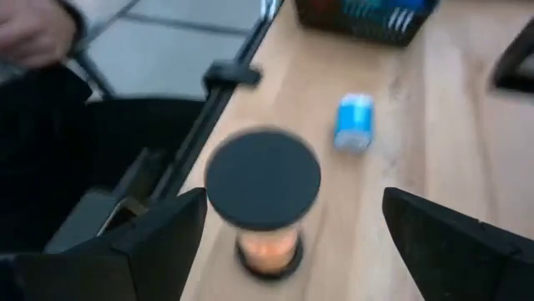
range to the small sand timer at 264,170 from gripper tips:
0.017m
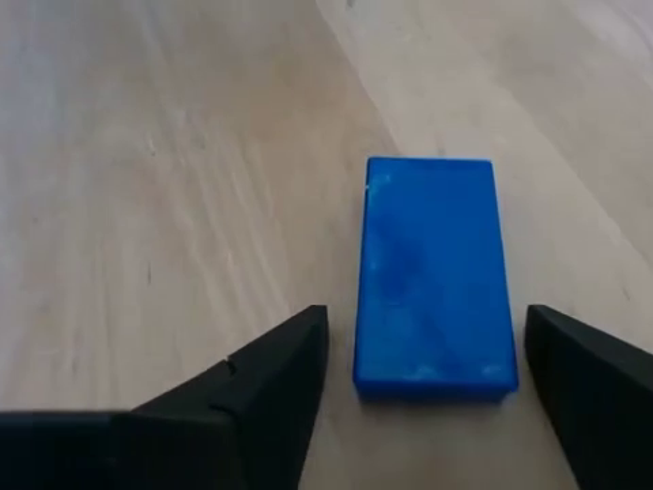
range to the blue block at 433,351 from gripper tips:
0.015m
